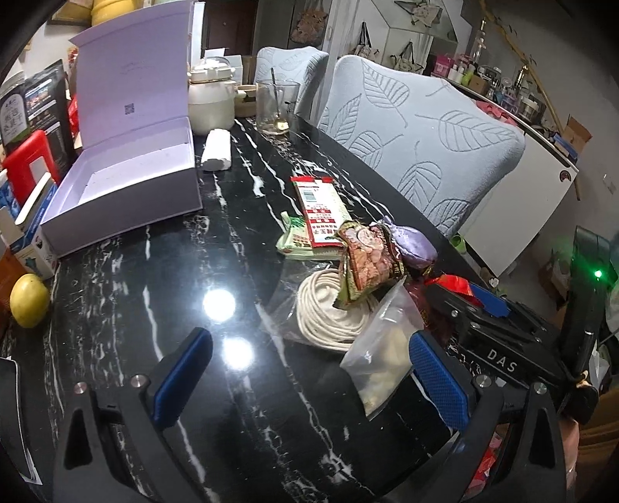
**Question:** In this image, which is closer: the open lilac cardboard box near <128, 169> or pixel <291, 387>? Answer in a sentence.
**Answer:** From the camera's viewpoint, the closer of the open lilac cardboard box near <128, 169> and pixel <291, 387> is pixel <291, 387>.

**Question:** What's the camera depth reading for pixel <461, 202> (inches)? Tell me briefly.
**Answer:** The depth of pixel <461, 202> is 12.0 in.

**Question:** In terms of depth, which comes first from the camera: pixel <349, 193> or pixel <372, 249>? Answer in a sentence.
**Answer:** Out of pixel <349, 193> and pixel <372, 249>, closest to the camera is pixel <372, 249>.

